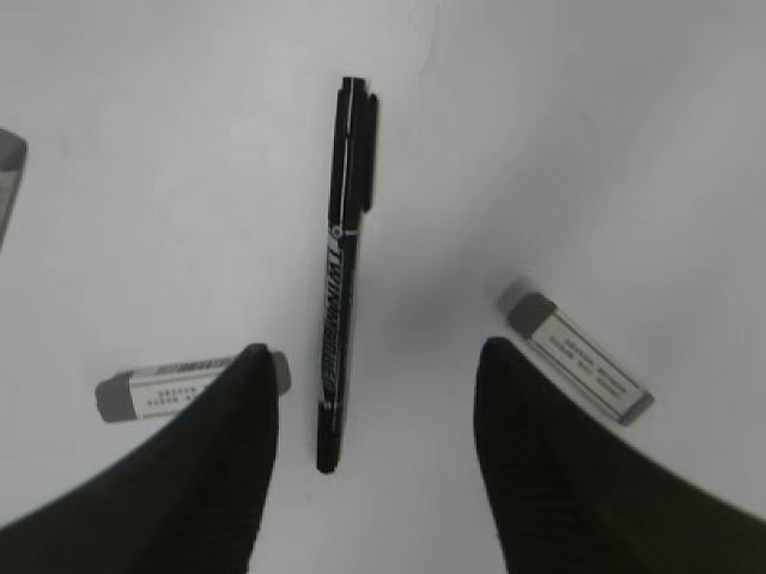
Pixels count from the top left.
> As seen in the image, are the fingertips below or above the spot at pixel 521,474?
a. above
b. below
a.
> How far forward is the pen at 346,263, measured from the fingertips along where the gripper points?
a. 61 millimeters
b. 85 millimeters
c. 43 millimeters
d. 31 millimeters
b.
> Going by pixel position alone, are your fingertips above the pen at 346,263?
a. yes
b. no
b.
